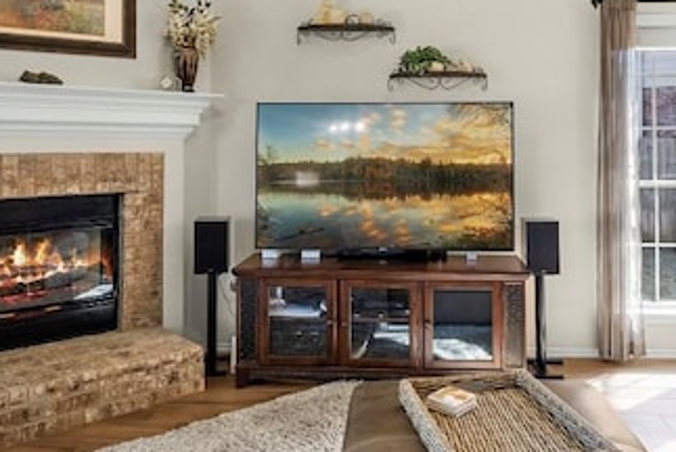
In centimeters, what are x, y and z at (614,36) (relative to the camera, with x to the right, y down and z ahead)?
(171, -117, 387)

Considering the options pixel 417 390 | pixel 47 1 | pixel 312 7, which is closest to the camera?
pixel 417 390

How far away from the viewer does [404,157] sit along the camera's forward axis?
3818mm

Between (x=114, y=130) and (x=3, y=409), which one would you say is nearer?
(x=3, y=409)

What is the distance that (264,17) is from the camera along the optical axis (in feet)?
13.8

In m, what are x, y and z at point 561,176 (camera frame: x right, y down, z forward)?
(1.44, -0.32, 4.06)

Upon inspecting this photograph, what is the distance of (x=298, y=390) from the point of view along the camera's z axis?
3.63m

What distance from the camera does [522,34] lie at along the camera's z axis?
4056 mm

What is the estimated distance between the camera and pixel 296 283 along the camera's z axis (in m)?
3.63

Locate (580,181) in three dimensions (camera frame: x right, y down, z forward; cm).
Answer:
(156, -29, 405)

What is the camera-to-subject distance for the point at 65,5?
3604 mm

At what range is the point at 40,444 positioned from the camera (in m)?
2.97

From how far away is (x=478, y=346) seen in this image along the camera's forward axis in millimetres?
3572

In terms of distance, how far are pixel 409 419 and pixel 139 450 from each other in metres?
1.44

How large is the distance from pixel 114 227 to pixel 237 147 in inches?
36.5

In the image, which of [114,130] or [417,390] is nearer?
[417,390]

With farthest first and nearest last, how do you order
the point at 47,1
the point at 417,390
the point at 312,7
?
the point at 312,7
the point at 47,1
the point at 417,390

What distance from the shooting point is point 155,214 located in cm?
398

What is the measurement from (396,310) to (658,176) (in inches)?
78.7

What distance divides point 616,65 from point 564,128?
1.60 feet

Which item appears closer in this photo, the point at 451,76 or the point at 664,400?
the point at 664,400

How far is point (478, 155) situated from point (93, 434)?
249cm

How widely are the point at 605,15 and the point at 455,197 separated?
4.87 feet
